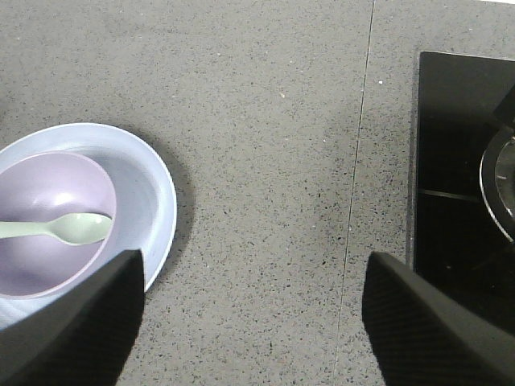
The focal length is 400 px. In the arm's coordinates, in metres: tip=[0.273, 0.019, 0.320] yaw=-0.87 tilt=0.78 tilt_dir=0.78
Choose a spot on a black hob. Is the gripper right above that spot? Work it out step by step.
Black hob: pixel (463, 161)
Where the gripper would land: (274, 329)
Gap right in the picture ~ 0.193 m
Gap up in the picture ~ 0.164 m
Picture right, in the arm's axes = (cos(yaw), sin(yaw)) = (cos(-0.87), sin(-0.87)) = (0.645, -0.764)
Picture up, in the arm's axes = (-sin(yaw), cos(yaw)) = (0.764, 0.645)
Move = gap right * picture right + gap up * picture up = 0.193 * (0.645, -0.764) + 0.164 * (0.764, 0.645) = (0.250, -0.042) m
Goal = tip + move = (0.273, 0.019) + (0.250, -0.042) = (0.523, -0.023) m
Length of the move = sqrt(0.250**2 + (-0.042)**2) = 0.254 m
Lined up (within 0.02 m)? 0.254 >= 0.02, so no
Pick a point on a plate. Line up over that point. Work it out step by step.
Plate: pixel (153, 193)
Where the gripper would land: (274, 329)
Gap right in the picture ~ -0.121 m
Gap up in the picture ~ 0.127 m
Picture right, in the arm's axes = (cos(yaw), sin(yaw)) = (cos(-0.87), sin(-0.87)) = (0.645, -0.764)
Picture up, in the arm's axes = (-sin(yaw), cos(yaw)) = (0.764, 0.645)
Move = gap right * picture right + gap up * picture up = -0.121 * (0.645, -0.764) + 0.127 * (0.764, 0.645) = (0.019, 0.174) m
Goal = tip + move = (0.273, 0.019) + (0.019, 0.174) = (0.292, 0.193) m
Length of the move = sqrt(0.019**2 + 0.174**2) = 0.175 m
Lined up before moving (within 0.02 m)? 0.175 >= 0.02, so no
